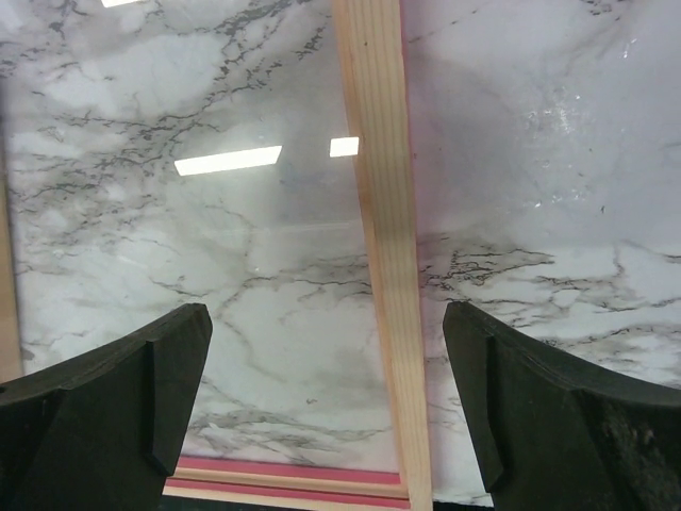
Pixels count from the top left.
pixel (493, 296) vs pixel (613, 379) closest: pixel (613, 379)
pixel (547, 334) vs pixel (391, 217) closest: pixel (391, 217)
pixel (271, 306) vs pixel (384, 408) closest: pixel (271, 306)
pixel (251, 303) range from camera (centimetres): 21
